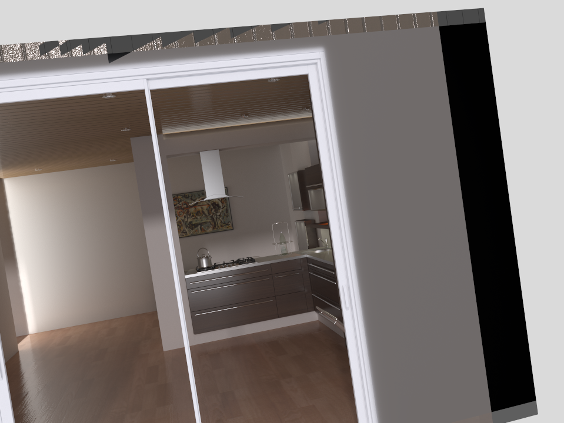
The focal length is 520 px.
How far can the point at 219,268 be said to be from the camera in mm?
6642

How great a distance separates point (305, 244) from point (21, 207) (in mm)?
4958

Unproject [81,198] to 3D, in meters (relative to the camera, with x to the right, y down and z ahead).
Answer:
(-3.51, -0.22, 9.10)

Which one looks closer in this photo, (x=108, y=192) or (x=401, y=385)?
(x=401, y=385)

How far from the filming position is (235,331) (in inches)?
265

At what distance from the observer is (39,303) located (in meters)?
8.95

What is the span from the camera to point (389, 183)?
3.49 m

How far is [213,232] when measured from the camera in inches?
377

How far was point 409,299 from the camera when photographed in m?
3.52

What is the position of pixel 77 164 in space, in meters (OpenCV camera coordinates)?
(-3.29, -0.76, 8.36)

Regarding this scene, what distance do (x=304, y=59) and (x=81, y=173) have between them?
268 inches

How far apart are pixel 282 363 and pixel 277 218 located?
4724 millimetres

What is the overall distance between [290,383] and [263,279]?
6.79 feet

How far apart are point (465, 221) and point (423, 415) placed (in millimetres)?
1352

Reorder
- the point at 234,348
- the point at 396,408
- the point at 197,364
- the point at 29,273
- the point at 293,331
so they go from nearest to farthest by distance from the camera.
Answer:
the point at 396,408 → the point at 197,364 → the point at 234,348 → the point at 293,331 → the point at 29,273

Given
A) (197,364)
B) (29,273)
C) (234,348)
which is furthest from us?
(29,273)

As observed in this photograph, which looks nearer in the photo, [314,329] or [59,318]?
[314,329]

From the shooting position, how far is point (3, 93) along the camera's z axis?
3.01 metres

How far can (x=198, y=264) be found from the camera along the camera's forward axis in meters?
6.68

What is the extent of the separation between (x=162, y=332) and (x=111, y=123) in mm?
2706

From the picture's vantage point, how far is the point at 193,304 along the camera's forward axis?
6536 millimetres

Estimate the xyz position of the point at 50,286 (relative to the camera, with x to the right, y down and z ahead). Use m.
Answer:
(-4.00, 1.31, 8.99)

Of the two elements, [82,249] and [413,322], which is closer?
[413,322]
